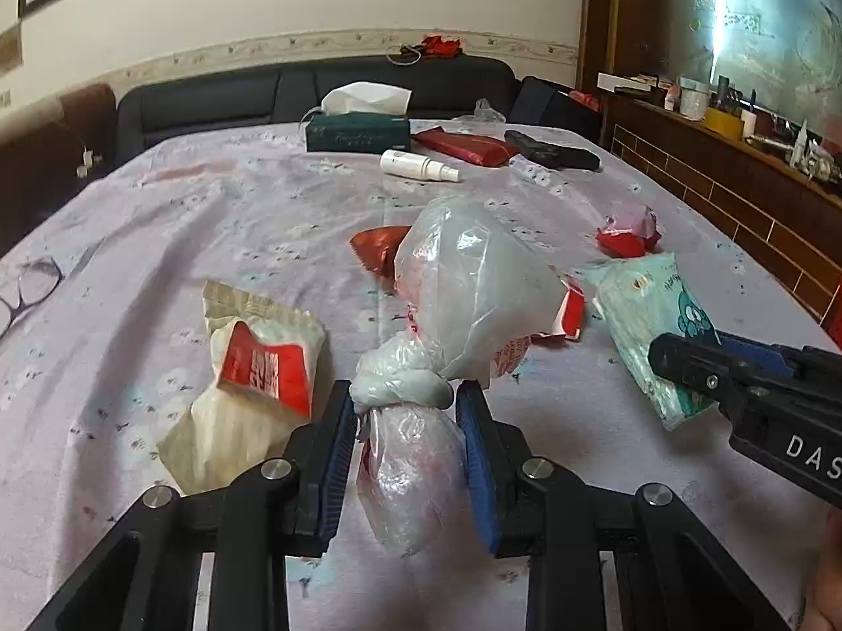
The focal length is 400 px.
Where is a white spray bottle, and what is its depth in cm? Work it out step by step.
Position in the image: (415, 165)
Opposite edges: (379, 160), (460, 175)
Span in the image = √((460 − 379)² + (175 − 160)²) = 82 px
Physical span ≈ 9.8 cm
Depth = focal length × physical span / span in the image = 400 × 9.8 / 82 = 47.8 cm
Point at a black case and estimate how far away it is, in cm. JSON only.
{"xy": [552, 154], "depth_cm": 52.9}
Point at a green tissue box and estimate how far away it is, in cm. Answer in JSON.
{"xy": [358, 131], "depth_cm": 50.9}
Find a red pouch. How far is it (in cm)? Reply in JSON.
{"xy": [466, 145], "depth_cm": 55.2}
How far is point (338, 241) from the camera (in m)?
0.328
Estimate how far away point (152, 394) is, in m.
0.181
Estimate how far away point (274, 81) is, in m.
1.397
